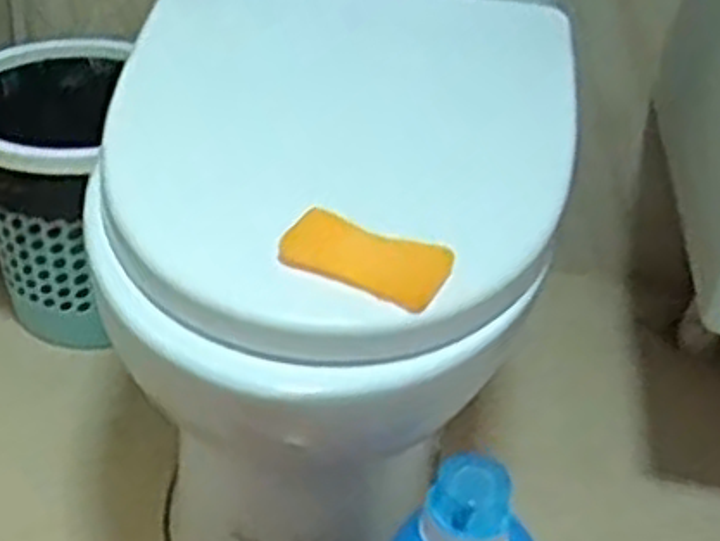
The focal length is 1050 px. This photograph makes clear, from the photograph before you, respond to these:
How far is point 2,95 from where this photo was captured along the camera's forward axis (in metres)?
1.15

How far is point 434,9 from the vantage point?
928 mm

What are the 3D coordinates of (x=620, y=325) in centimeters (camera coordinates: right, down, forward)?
(31.7, 7.0, 129.7)

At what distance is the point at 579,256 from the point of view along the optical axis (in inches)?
53.66

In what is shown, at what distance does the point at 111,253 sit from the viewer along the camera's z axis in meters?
0.68

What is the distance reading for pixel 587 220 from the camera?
134.6 cm

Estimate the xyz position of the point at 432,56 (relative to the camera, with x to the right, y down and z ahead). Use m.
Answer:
(0.062, -0.186, 0.943)

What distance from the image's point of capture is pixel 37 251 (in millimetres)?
1078

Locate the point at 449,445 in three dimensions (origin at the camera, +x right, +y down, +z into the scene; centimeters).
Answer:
(9.7, 19.3, 114.2)

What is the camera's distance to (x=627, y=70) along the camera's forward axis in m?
1.26

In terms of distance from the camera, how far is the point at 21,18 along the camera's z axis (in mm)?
1222

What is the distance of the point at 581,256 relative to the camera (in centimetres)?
136.2
